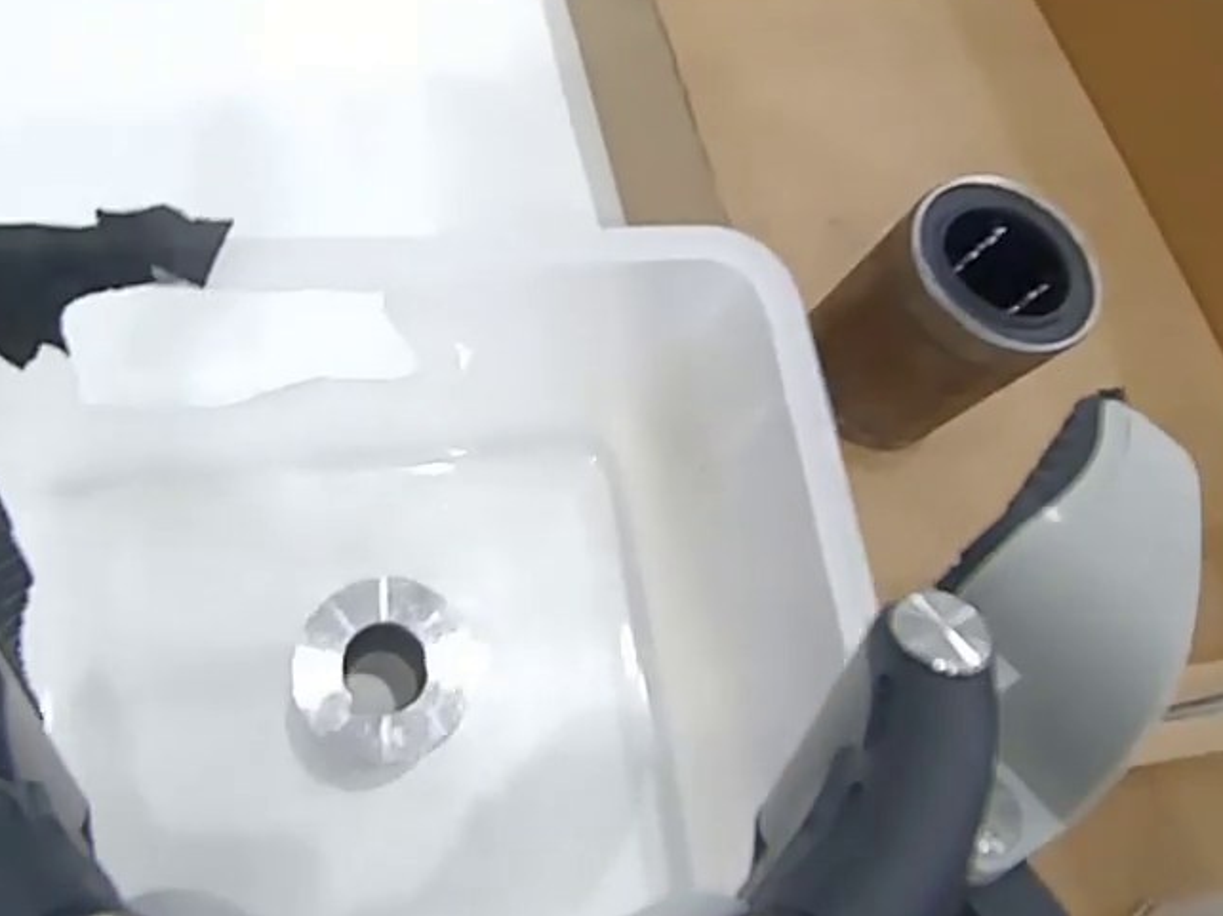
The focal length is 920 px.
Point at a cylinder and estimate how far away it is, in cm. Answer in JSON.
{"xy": [961, 318], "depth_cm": 21.5}
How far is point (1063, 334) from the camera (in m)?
0.217
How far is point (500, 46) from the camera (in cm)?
33.3
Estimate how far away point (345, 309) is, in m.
0.190
